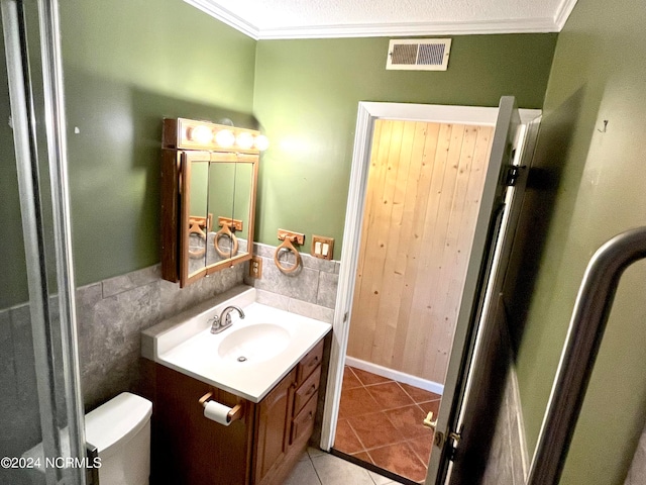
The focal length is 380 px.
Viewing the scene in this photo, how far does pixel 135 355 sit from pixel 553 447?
176 centimetres

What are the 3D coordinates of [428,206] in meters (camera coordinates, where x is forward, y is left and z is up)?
(2.85, -0.79, 0.27)

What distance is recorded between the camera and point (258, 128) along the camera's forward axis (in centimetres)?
224

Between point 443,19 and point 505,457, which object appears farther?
point 443,19

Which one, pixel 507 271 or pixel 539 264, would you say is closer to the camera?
pixel 539 264

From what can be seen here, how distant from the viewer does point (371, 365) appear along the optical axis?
329cm

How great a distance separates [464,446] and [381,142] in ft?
7.04

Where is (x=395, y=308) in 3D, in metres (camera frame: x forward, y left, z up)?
(3.10, -0.59, -0.54)

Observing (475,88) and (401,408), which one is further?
(401,408)

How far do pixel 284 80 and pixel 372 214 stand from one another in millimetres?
1302

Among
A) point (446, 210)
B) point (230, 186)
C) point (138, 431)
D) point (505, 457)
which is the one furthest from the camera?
point (446, 210)

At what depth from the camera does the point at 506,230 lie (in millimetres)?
1522

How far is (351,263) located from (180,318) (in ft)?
3.11

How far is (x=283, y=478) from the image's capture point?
82.9 inches

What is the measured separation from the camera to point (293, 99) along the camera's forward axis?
2.12 m

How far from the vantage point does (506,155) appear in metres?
1.08

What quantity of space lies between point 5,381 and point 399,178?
254 centimetres

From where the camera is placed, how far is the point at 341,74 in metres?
1.99

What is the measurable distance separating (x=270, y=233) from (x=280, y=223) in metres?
0.10

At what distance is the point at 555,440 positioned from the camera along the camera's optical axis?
1.39ft

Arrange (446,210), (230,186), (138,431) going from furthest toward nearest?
1. (446,210)
2. (230,186)
3. (138,431)

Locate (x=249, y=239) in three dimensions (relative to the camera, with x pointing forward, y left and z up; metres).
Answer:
(2.25, 0.44, 0.02)

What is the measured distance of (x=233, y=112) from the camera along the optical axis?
2.08 meters
